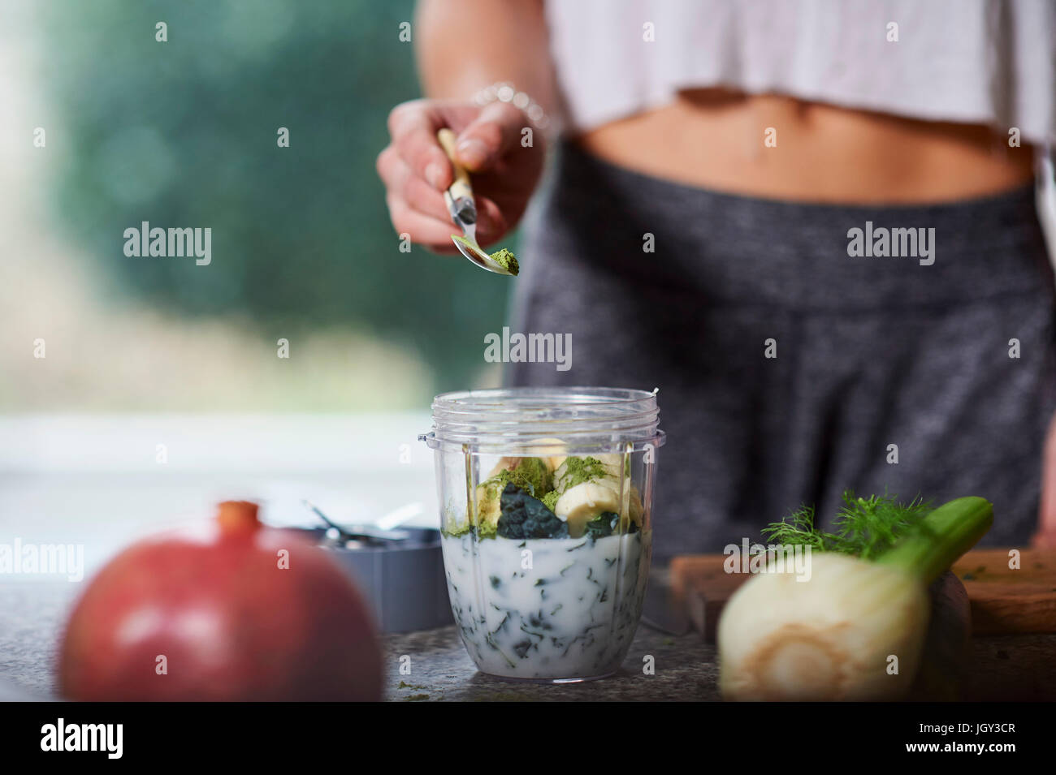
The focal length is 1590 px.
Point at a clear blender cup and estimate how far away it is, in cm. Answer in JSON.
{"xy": [546, 525], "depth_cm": 66.4}
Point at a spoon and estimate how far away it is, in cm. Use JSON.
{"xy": [465, 210], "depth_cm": 75.4}
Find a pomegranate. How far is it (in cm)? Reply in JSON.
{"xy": [221, 621], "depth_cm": 56.1}
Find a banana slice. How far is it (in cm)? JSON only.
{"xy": [586, 504], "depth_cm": 66.3}
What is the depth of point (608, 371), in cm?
113.0
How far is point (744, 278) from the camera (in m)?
1.091
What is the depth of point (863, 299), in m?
1.083
